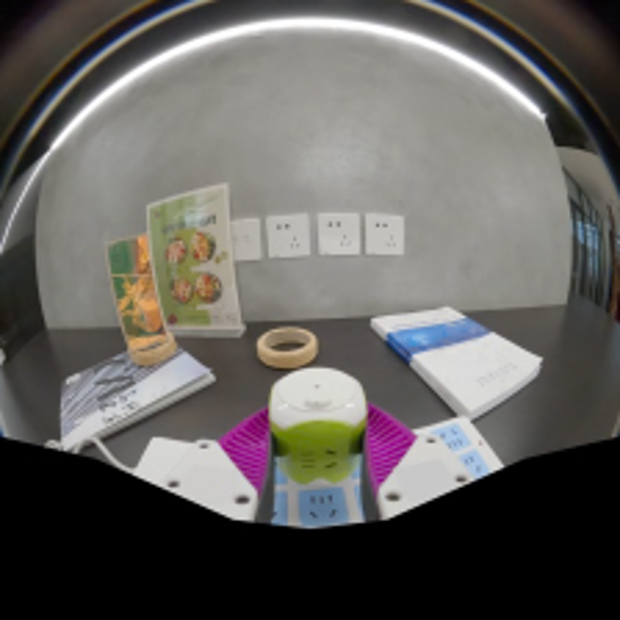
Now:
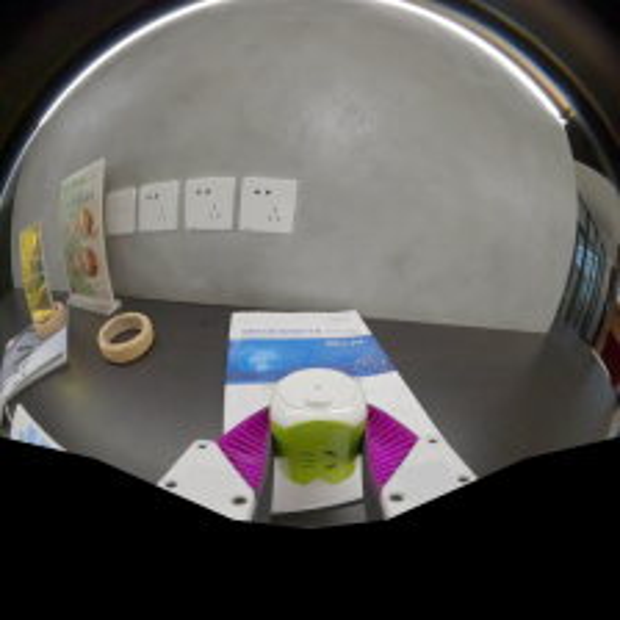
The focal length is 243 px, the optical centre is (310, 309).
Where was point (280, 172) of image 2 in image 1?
[390, 210]
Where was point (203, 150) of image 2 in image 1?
[328, 189]
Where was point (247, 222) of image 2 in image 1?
[372, 248]
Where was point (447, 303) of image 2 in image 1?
[498, 292]
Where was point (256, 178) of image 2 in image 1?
[374, 214]
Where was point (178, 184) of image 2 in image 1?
[308, 216]
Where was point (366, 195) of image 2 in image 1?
[444, 222]
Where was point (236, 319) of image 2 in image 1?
[379, 322]
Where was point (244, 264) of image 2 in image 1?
[369, 281]
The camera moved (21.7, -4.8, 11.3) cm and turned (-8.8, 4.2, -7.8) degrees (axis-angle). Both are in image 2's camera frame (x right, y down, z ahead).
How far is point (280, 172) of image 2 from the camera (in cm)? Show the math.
In image 1: (390, 210)
Lens distortion: too large to triangulate
Depth by eye ≈ 33.4 cm
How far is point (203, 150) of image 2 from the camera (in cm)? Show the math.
In image 1: (328, 189)
Lens distortion: too large to triangulate
Depth by eye ≈ 30.3 cm
